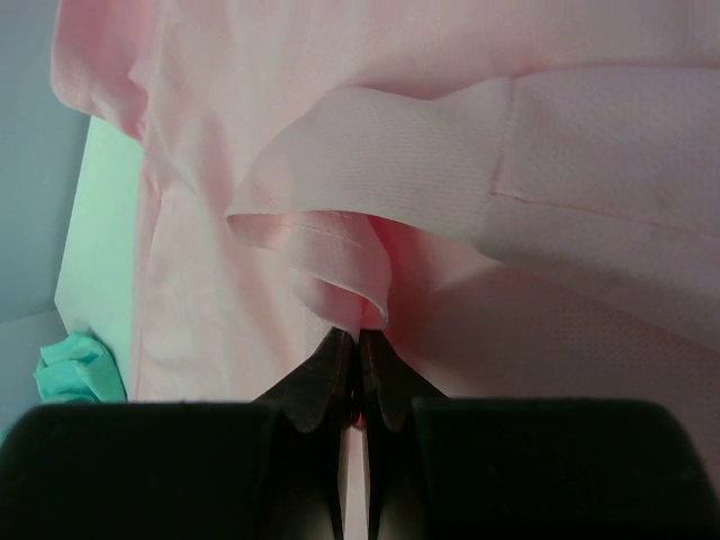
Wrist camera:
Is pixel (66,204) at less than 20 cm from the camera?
no
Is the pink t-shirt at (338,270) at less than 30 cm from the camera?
yes
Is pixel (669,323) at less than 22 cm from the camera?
yes
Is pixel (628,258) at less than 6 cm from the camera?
no
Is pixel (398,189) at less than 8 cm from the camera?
no
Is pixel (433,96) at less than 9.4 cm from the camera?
no
